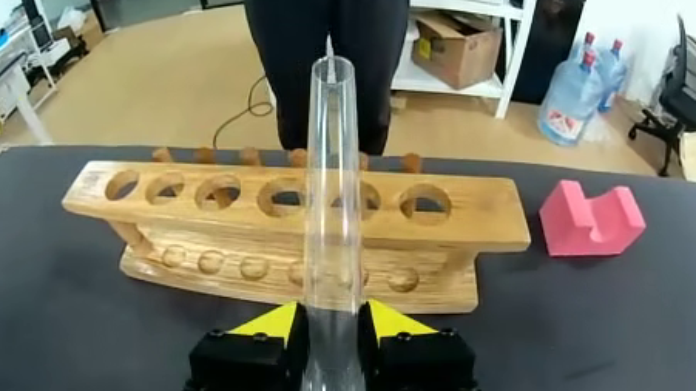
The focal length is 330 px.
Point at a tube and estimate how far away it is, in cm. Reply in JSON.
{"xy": [331, 382], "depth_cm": 9.1}
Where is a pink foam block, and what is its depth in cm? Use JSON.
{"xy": [582, 226], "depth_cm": 17.4}
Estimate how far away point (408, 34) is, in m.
1.258
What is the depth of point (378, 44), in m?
0.638
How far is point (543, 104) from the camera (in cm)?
139.4
